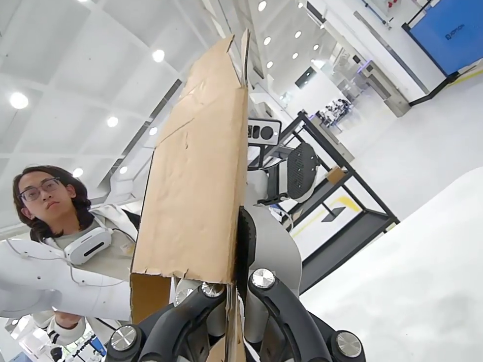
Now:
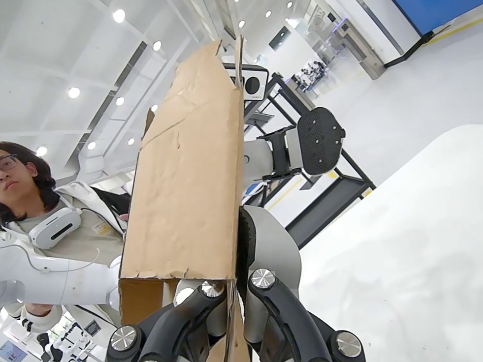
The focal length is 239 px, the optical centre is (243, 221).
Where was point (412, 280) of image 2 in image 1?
[432, 316]
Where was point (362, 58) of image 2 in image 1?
[387, 96]
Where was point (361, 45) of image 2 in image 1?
[386, 85]
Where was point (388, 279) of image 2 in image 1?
[408, 313]
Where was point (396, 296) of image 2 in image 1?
[415, 332]
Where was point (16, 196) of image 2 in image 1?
[56, 214]
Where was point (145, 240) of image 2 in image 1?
moved
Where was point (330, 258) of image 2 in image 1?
[349, 290]
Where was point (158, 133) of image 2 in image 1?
moved
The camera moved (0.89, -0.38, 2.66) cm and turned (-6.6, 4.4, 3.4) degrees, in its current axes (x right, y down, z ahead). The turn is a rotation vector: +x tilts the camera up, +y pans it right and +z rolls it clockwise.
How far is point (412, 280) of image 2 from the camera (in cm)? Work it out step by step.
Match in image 1: (432, 316)
Lens distortion: too large to triangulate
Estimated depth ≈ 30.9 cm
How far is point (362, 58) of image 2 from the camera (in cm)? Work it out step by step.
Match in image 1: (387, 96)
Lens distortion: too large to triangulate
Estimated depth ≈ 367.2 cm
